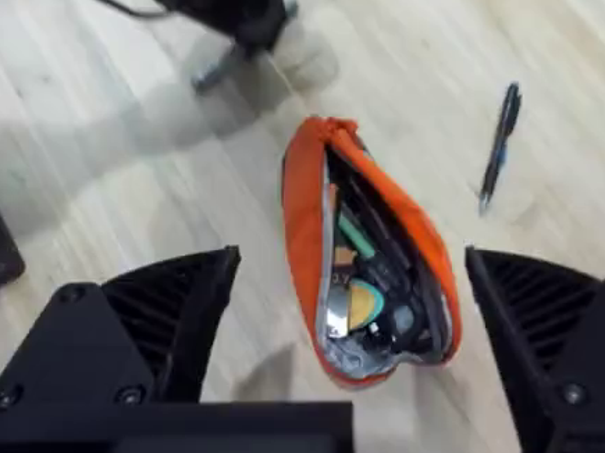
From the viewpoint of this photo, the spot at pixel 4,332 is 18 inches away.
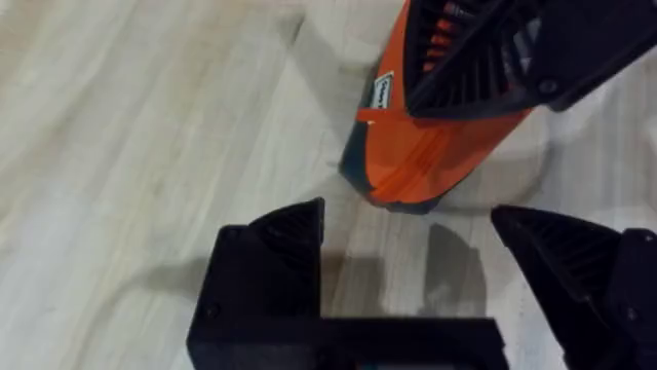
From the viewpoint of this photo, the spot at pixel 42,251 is 10 inches away.
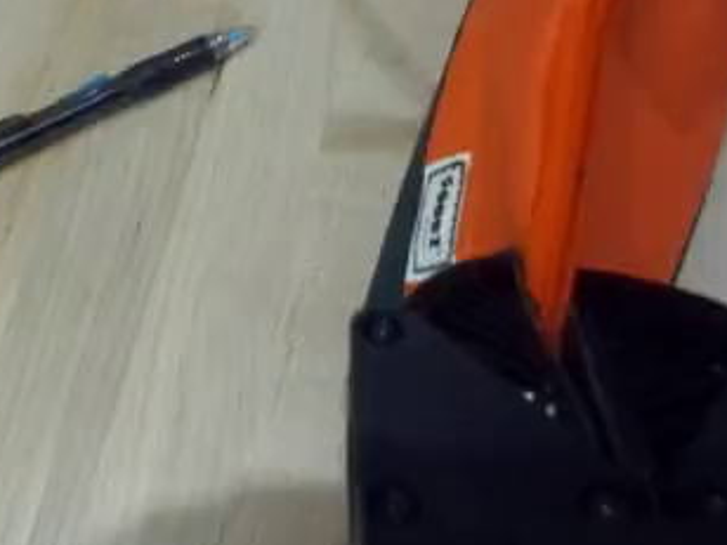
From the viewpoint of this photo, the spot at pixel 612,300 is 6 inches away.
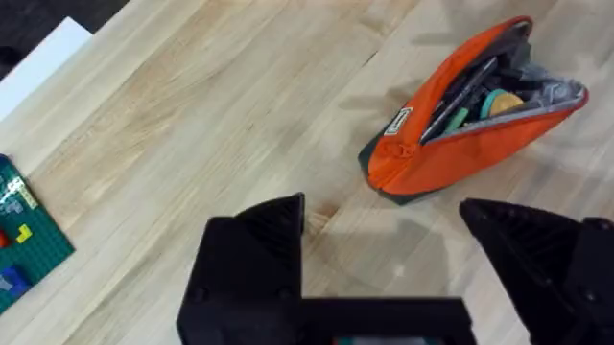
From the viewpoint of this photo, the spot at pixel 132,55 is 18 inches away.
